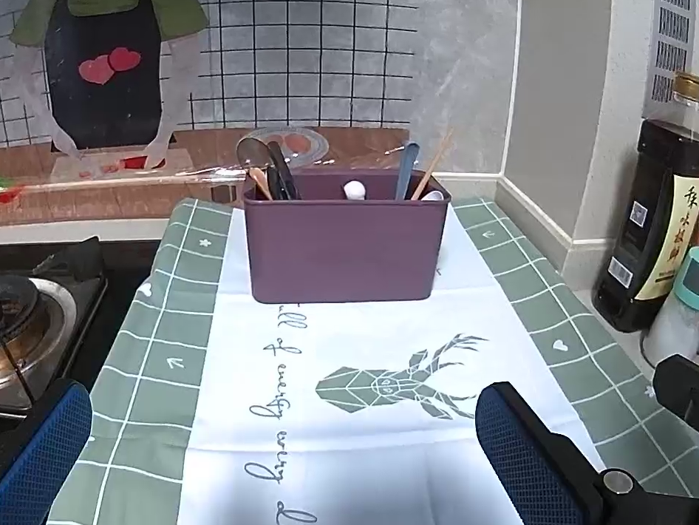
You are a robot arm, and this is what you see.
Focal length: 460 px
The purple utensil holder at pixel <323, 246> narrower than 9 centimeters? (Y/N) N
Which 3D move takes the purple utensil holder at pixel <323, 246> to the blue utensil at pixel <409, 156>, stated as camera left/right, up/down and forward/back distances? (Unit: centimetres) 8.4 centimeters right, 8.6 centimeters up, 0.3 centimeters forward
